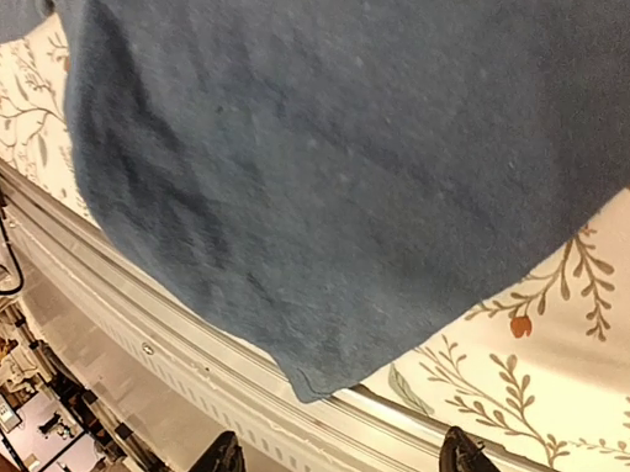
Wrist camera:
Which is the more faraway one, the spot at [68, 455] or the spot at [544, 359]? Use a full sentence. In terms of distance to the camera, between the spot at [68, 455] and the spot at [544, 359] the larger belongs to the spot at [68, 455].
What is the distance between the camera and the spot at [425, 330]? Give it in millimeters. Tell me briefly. The depth of the spot at [425, 330] is 119 mm.
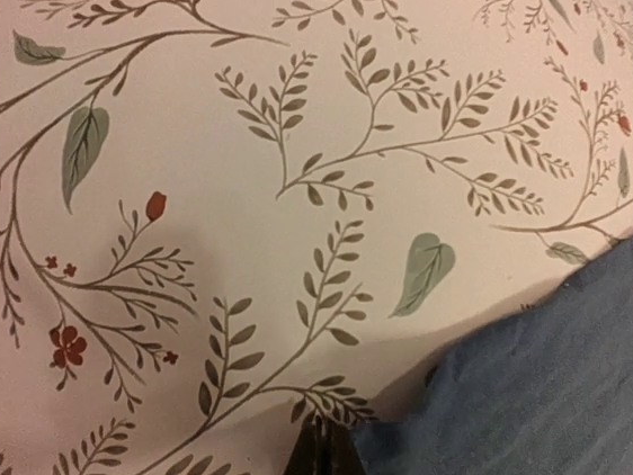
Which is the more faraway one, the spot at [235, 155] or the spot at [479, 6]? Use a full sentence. In terms of distance to the camera, between the spot at [235, 155] and the spot at [479, 6] the larger belongs to the spot at [479, 6].
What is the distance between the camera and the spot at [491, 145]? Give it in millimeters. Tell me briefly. The depth of the spot at [491, 145] is 139 mm.
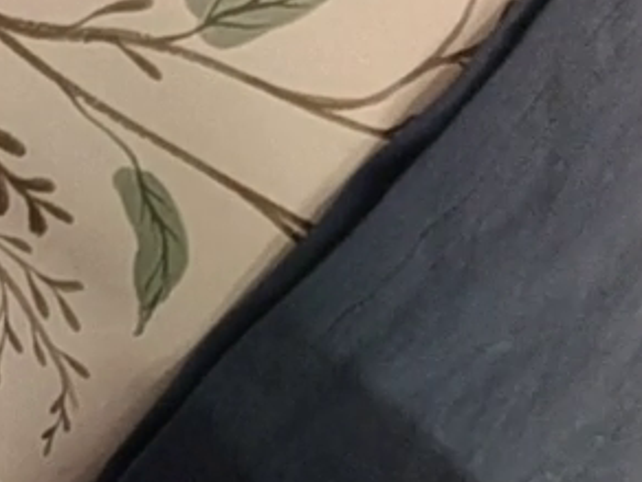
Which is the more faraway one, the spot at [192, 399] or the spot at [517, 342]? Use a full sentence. In terms of distance to the camera, between the spot at [192, 399] and the spot at [517, 342] the larger belongs to the spot at [517, 342].
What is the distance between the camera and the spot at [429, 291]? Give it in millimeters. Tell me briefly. The depth of the spot at [429, 291] is 137 mm.
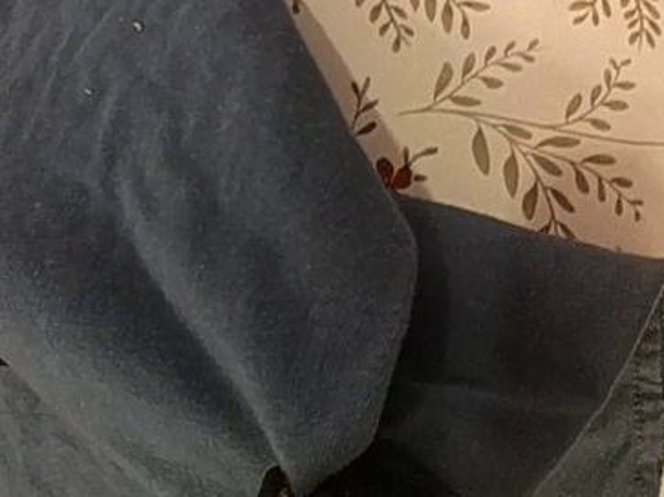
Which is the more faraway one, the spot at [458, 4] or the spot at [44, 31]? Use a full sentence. In terms of distance to the camera, between the spot at [458, 4] and the spot at [44, 31] the larger belongs to the spot at [44, 31].
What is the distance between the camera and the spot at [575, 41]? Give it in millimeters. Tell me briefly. The depth of the spot at [575, 41] is 138 mm.
